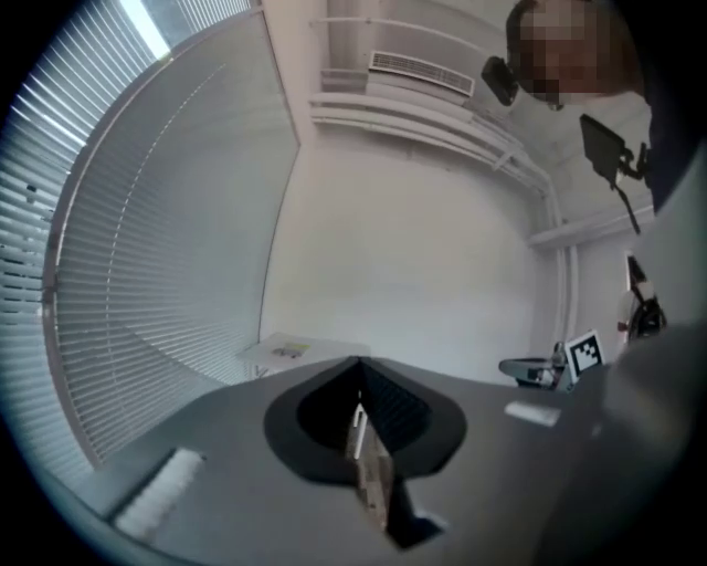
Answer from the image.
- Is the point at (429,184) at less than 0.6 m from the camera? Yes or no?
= no
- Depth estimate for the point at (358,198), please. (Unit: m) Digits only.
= 1.3
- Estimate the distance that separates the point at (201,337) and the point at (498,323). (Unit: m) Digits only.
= 2.1
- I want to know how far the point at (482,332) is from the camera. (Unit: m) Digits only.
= 1.2
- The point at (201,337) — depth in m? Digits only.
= 0.5
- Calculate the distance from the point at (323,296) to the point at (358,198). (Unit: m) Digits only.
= 0.9
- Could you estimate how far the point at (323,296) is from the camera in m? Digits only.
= 1.2
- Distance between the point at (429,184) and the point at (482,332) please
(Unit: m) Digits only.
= 1.4
